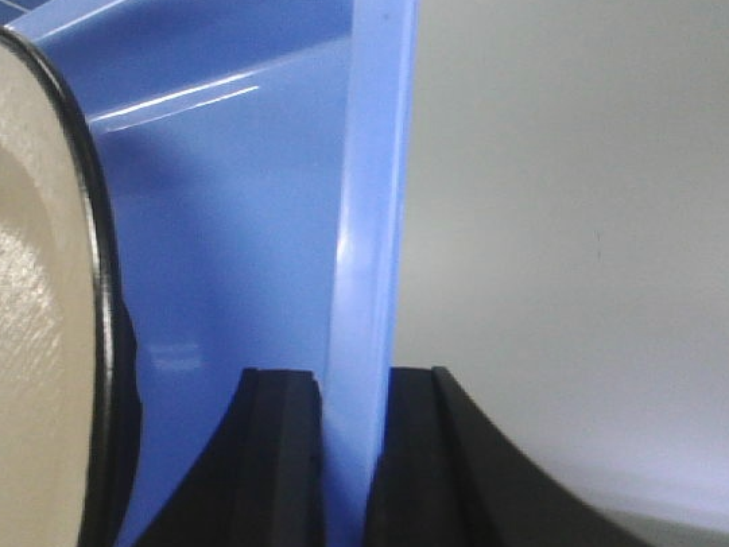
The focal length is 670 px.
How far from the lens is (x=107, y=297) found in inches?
4.67

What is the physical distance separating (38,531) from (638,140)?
3.739 feet

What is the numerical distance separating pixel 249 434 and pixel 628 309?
96.9cm

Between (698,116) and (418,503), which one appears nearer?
(418,503)

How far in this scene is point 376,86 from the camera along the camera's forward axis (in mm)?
116

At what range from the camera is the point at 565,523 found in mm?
72

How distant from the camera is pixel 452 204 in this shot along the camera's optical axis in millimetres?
1292

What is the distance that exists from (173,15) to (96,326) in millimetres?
84

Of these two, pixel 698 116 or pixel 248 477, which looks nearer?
pixel 248 477

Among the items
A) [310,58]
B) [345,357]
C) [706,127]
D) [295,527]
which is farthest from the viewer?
[706,127]

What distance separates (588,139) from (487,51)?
304mm

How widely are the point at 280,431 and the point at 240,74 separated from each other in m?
0.107

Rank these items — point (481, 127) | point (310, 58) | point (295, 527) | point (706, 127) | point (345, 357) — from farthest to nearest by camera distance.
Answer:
point (481, 127)
point (706, 127)
point (310, 58)
point (345, 357)
point (295, 527)

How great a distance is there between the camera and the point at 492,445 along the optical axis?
0.089 meters

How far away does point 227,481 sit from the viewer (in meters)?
0.083

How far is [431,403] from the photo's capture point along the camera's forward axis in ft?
0.343

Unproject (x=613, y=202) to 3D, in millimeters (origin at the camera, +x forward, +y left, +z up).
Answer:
(1134, -418, 120)

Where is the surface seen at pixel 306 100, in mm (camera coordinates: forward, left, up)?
(157, 14, 42)

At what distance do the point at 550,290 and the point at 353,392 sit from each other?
953mm

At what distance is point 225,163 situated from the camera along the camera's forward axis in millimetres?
173

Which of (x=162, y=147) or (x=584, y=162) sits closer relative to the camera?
(x=162, y=147)

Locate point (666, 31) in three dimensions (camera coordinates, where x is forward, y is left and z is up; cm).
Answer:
(112.6, -50.7, 40.8)

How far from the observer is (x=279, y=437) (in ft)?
0.304
